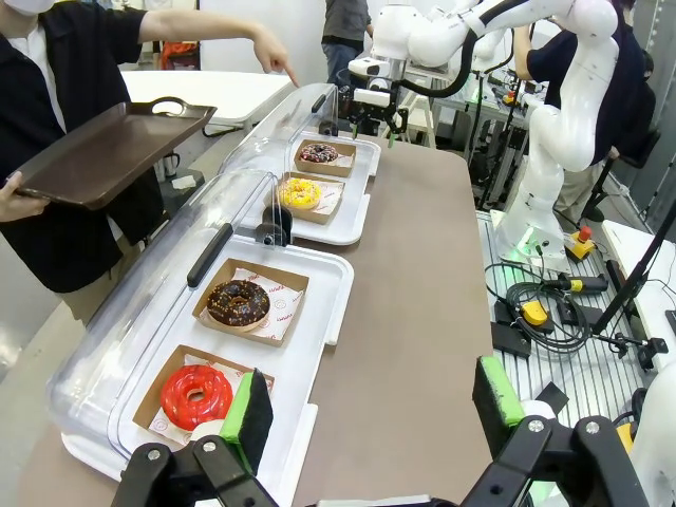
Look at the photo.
Question: Suppose the image is mirrored across its horizontal midline. Is the red-glazed donut at (193, 380) then left or right of centre?
Options: left | right
Answer: left

Question: If your eyes travel up the frame, which of the red-glazed donut at (193, 380) or the chocolate donut at (238, 303) is the final one they meet?
Options: the red-glazed donut | the chocolate donut
Answer: the chocolate donut

